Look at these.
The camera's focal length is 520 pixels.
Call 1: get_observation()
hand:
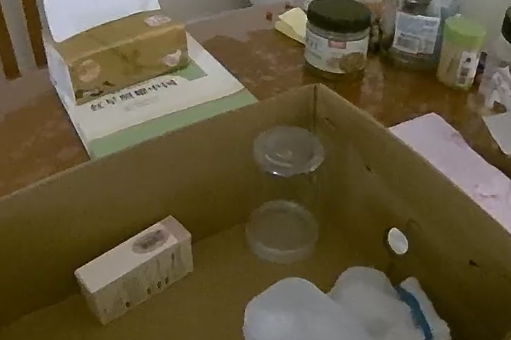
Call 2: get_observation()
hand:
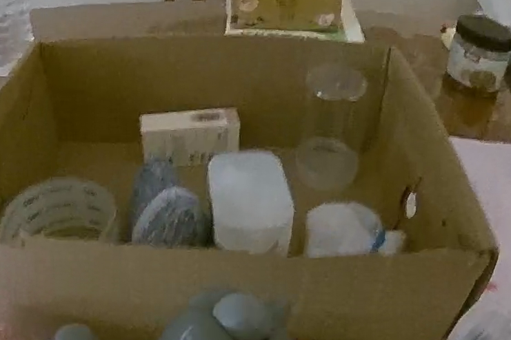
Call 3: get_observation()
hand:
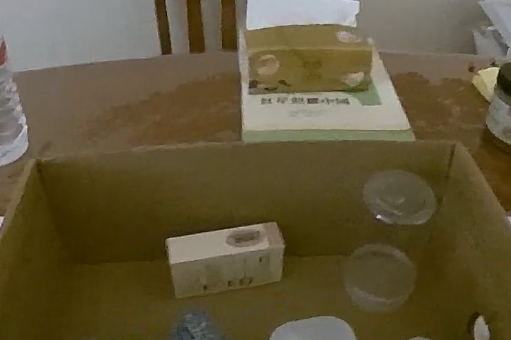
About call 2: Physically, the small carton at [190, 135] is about 8cm in length.
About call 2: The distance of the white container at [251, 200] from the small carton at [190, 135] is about 14cm.
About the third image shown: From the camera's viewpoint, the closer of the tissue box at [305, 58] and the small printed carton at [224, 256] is the small printed carton.
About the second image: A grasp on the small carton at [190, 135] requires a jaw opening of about 5cm.
